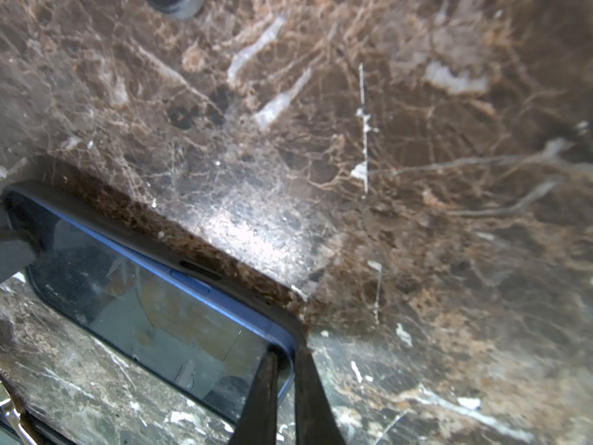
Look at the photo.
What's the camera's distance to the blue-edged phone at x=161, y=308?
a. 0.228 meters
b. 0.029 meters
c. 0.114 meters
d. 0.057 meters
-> c
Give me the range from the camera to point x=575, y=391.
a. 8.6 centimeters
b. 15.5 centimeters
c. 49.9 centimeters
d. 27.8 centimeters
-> a
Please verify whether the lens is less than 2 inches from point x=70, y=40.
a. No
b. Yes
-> a
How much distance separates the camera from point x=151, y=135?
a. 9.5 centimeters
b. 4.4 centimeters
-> a
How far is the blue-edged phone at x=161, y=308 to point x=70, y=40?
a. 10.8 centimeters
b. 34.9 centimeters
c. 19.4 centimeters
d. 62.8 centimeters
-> a
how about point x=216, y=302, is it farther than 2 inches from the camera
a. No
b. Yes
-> b
